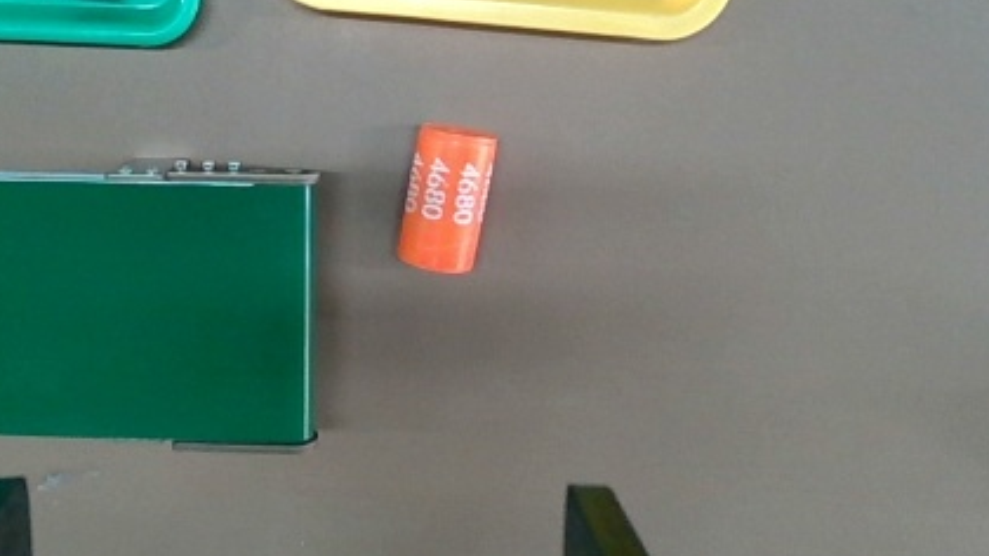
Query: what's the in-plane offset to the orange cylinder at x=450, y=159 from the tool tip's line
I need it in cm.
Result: 6.2 cm to the right / 2.8 cm up
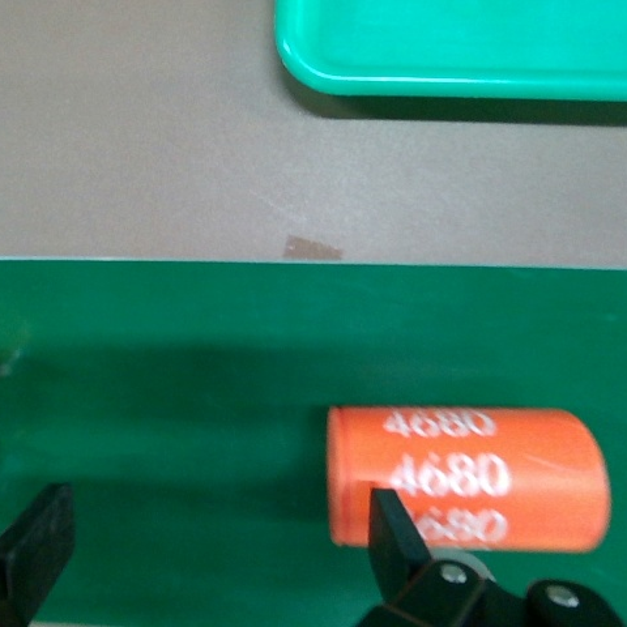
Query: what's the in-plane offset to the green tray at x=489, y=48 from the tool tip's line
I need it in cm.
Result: 12.3 cm to the right / 17.9 cm up
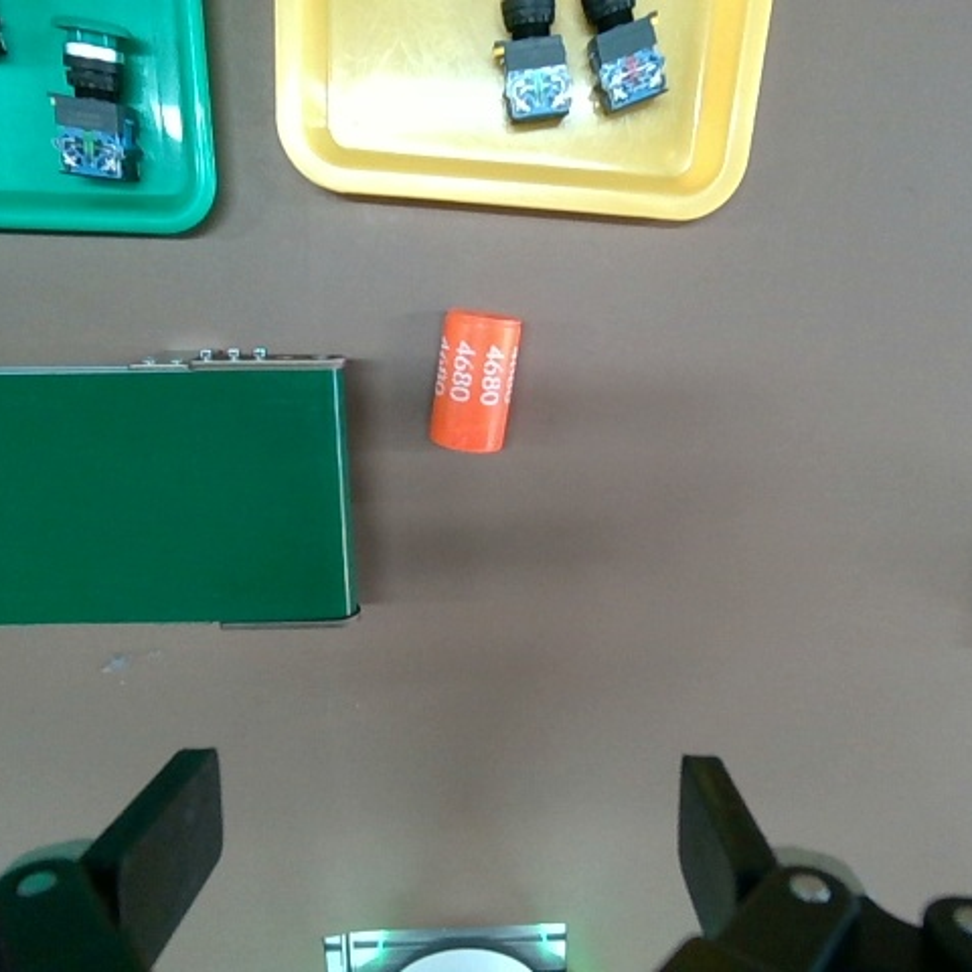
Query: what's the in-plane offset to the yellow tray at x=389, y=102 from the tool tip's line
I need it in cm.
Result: 5.5 cm to the left / 24.9 cm up
